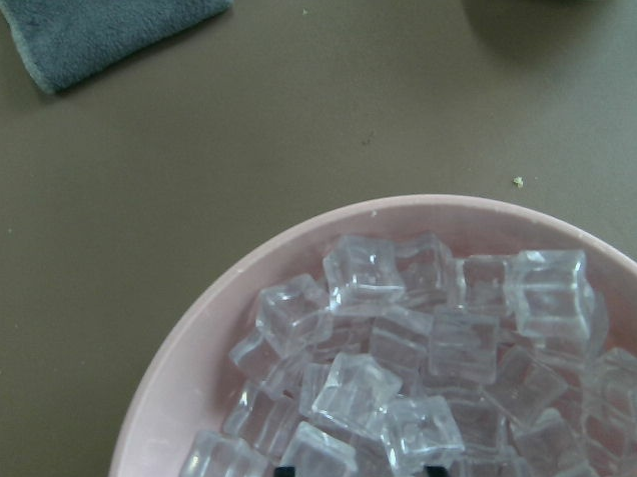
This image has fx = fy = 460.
Q: From the viewpoint of this shot, is the spot at (235, 125) under 40 cm away?
A: Yes
Q: Tell me the distance from the camera to the spot at (329, 57).
A: 27.2 cm
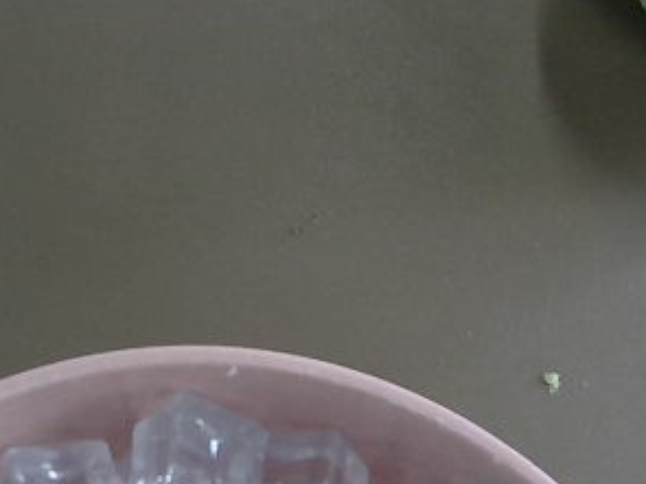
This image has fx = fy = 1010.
Q: From the viewpoint of this shot, is the spot at (287, 204) under 50 cm away?
A: Yes
Q: Tell me the distance from the camera to the spot at (211, 421).
A: 20.0 cm
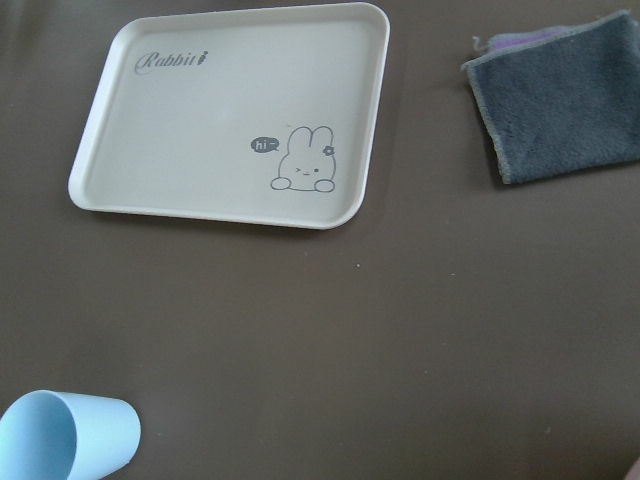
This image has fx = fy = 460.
Q: From the viewpoint of this shot, is the spot at (411, 105) under 90 cm away?
A: Yes
Q: Tell me the distance from the camera to the spot at (298, 89).
A: 43.6 cm
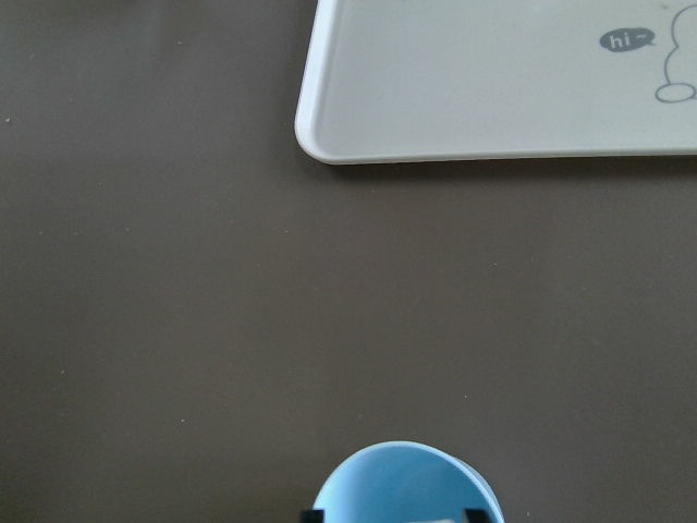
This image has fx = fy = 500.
Q: From the viewpoint of this shot, is the spot at (119, 107) under 60 cm away?
A: Yes
Q: Tell me the distance from the camera to the spot at (388, 397).
A: 28.3 cm
